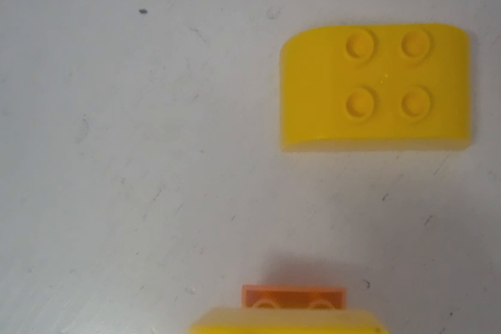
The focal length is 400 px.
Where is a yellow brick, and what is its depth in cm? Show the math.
Location: (376, 84)
Edges: (281, 88), (469, 86)
Size in pixels = sqrt((469 - 281)^2 + (88 - 86)^2) = 188 px
True size: about 5.6 cm
Distance from the camera = focal length * true size / size in pixels = 400 * 5.6 / 188 = 11.9 cm
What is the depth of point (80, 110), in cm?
13.7
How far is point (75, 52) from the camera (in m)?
0.138
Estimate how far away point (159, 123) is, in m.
0.136
